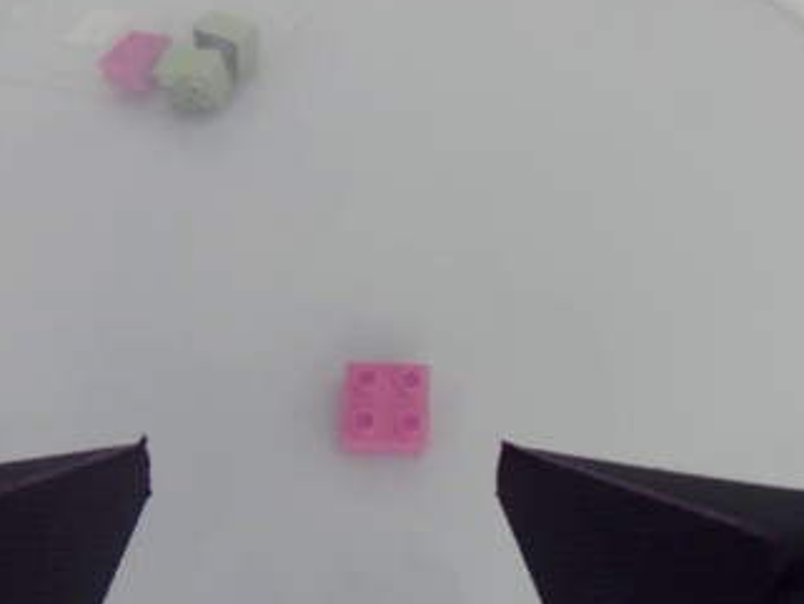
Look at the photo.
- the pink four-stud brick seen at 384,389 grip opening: 3 centimetres
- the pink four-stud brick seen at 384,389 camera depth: 20 centimetres
